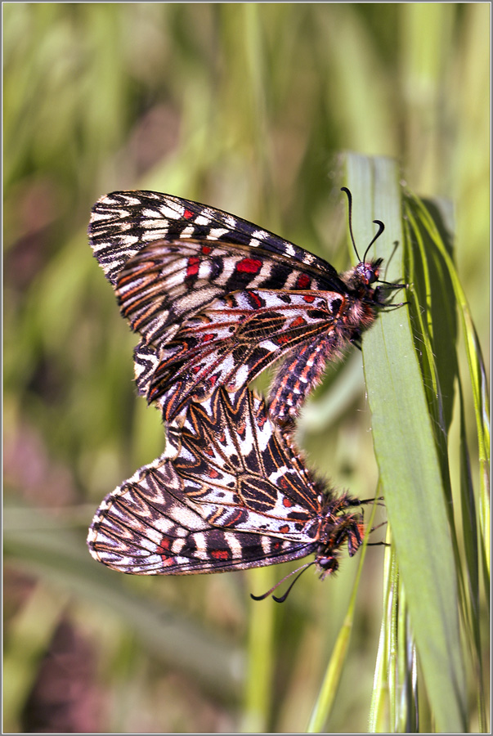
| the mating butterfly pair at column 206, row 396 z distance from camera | 8.1 centimetres |
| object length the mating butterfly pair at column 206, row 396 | 3.7 centimetres |
